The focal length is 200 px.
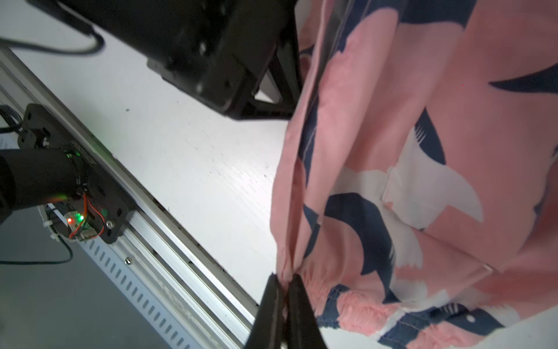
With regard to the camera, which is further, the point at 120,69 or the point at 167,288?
the point at 167,288

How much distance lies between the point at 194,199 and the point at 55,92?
232mm

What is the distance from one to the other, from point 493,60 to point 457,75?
0.022 metres

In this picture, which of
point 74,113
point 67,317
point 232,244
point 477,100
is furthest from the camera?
point 67,317

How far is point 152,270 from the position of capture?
25.2 cm

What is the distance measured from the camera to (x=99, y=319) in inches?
11.62

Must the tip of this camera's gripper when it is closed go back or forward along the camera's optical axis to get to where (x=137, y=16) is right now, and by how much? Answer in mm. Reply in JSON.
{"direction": "back", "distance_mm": 32}

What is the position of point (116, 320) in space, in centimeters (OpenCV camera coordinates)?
(-23.8, 20.0, 28.6)

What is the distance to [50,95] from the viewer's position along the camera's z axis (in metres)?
0.254

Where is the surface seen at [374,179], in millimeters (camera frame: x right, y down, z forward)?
(79, 4, 161)

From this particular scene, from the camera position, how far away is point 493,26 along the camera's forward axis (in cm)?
13.3

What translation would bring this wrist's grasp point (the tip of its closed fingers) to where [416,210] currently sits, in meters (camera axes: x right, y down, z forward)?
(0.112, -0.023, 0.065)

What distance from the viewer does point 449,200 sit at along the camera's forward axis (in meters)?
0.155

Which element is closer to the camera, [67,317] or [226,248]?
[226,248]

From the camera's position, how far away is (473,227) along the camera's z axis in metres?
0.151

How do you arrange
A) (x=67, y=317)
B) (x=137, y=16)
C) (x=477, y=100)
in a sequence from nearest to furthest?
(x=137, y=16) < (x=477, y=100) < (x=67, y=317)

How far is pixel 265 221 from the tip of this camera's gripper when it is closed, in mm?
109

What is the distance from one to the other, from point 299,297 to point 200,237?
0.595 ft

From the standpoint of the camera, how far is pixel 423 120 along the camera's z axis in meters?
0.151

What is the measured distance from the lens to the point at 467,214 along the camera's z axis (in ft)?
0.499

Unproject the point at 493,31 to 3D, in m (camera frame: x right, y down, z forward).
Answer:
(0.147, -0.091, 0.134)

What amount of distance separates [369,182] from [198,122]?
174 mm

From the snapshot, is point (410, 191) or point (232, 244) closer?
point (410, 191)

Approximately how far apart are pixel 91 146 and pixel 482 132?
40.2cm

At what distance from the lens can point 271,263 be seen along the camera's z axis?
0.209 metres

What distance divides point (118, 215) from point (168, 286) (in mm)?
104

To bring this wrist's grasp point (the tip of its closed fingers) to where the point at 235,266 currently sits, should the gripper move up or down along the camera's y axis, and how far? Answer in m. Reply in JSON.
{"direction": "down", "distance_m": 0.047}
